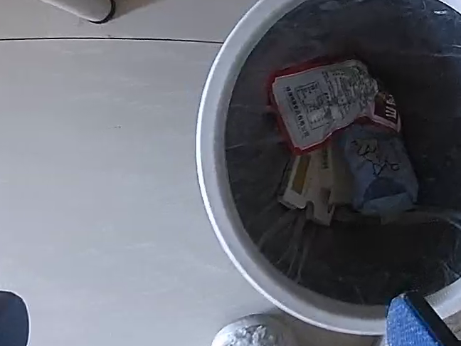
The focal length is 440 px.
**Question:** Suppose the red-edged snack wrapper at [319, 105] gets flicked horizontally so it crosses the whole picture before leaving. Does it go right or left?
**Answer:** Left

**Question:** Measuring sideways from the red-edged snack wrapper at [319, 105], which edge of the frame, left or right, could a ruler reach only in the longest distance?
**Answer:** Left

